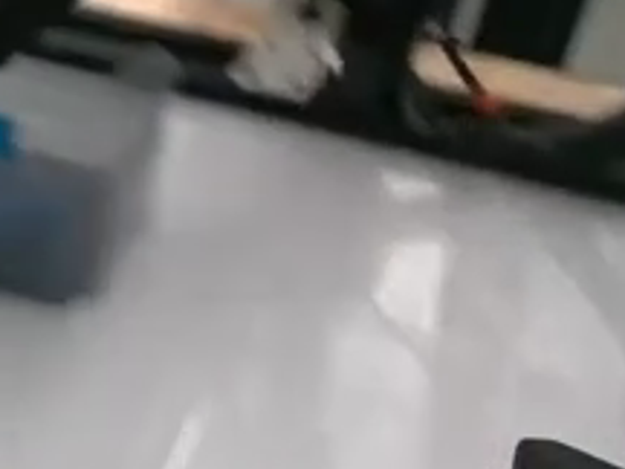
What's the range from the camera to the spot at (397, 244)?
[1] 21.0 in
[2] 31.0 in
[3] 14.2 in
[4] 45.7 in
1
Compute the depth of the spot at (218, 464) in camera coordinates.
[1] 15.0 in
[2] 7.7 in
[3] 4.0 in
1
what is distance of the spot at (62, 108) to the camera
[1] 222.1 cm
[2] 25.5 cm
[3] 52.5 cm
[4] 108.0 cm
3
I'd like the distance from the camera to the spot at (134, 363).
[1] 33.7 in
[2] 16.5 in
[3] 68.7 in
2
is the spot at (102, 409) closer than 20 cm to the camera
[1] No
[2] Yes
1
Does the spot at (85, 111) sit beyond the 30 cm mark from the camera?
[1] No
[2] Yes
2
